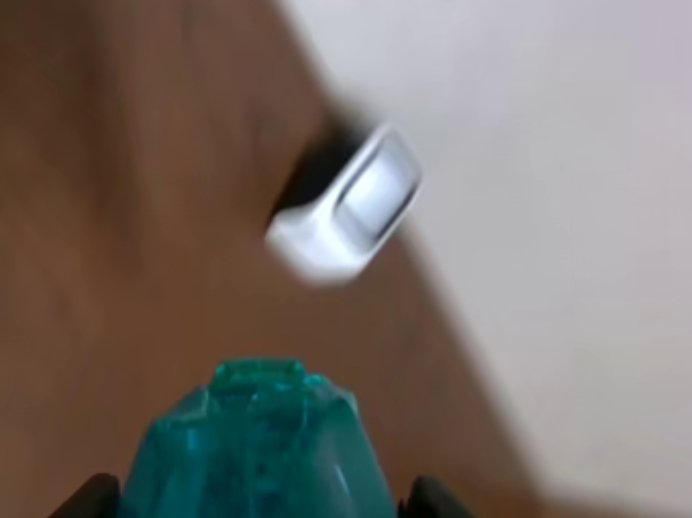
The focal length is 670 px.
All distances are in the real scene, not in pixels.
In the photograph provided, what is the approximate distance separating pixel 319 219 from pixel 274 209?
5.8 cm

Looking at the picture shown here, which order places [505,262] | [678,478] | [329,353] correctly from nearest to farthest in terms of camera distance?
[329,353] → [505,262] → [678,478]

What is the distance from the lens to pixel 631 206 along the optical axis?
64.0 cm

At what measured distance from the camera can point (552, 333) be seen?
84.1cm

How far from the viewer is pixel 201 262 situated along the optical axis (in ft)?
1.773

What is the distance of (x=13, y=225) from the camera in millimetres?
409

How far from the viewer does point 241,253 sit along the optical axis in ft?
1.896

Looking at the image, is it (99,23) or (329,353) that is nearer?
(99,23)

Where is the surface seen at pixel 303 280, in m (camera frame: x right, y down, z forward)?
(-0.044, 0.021, 0.646)

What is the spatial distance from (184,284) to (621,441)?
0.707m

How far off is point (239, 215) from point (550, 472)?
2.652 ft

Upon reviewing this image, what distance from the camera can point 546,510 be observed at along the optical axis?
45.69 inches

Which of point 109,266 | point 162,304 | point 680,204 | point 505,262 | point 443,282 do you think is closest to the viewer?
point 109,266

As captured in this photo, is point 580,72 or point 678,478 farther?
point 678,478

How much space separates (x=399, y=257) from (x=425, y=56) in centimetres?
25.4

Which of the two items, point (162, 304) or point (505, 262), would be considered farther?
point (505, 262)

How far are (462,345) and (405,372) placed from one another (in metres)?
0.146

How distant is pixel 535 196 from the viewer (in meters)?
0.679

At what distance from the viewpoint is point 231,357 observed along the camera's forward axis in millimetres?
571

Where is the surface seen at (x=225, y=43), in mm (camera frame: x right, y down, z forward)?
(-103, -182, 557)

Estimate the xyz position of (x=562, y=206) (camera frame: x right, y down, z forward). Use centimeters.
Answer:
(20.4, -5.0, 67.5)

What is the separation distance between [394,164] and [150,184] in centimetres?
22.9

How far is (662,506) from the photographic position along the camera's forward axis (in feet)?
3.465
